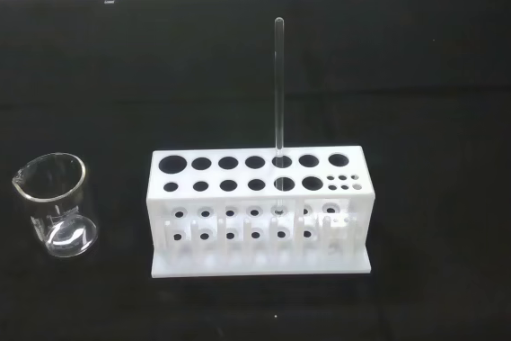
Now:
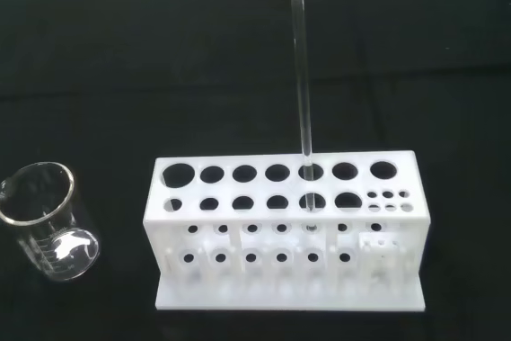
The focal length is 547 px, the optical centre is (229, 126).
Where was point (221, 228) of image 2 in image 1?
[204, 214]
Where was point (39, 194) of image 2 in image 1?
[50, 181]
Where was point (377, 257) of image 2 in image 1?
[333, 231]
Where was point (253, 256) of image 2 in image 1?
[232, 235]
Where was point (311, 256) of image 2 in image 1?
[279, 233]
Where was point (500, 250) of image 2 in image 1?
[427, 228]
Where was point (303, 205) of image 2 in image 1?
[277, 186]
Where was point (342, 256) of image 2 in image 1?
[305, 233]
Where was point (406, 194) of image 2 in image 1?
[356, 177]
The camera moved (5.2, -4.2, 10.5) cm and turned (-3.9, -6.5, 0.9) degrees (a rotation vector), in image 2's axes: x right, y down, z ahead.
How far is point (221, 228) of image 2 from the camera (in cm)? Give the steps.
In image 1: (204, 214)
Lens distortion: small
Without the rotation = (204, 214) rotated by (3.9, 6.5, -0.9) degrees = (267, 176)
Parallax in y = 176 - 228 = -52 px
Pixels from centre = 176 - 126 = 50 px
Depth = (focal length · move down - pixels from centre · move ahead) / parallax = (547 · (-4.2) - 50 · 10.5) / (-52) = (-2297.4 - 525) / (-52) = -2822.4 / (-52) = 54.3 cm
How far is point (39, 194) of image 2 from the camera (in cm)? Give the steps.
In image 1: (50, 181)
Lens distortion: small
Without the rotation = (50, 181) rotated by (3.9, 6.5, -0.9) degrees = (118, 145)
Parallax in x = 118 - 39 = 79 px
Pixels from centre = 118 - 229 = -111 px
Depth = (focal length · move right - pixels from centre · move ahead) / parallax = (547 · 5.2 - (-111) · 10.5) / 79 = (2844.4 - (-1165.5)) / 79 = 4009.9 / 79 = 50.8 cm
